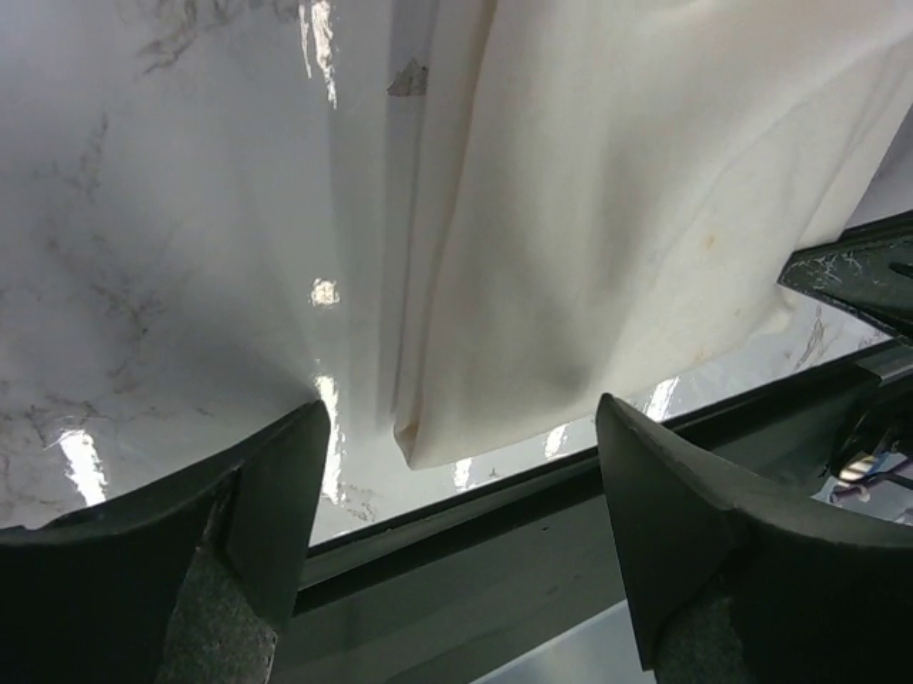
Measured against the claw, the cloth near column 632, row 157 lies right.
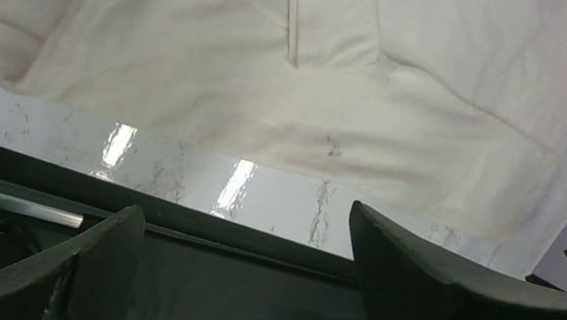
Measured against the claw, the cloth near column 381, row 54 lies right.
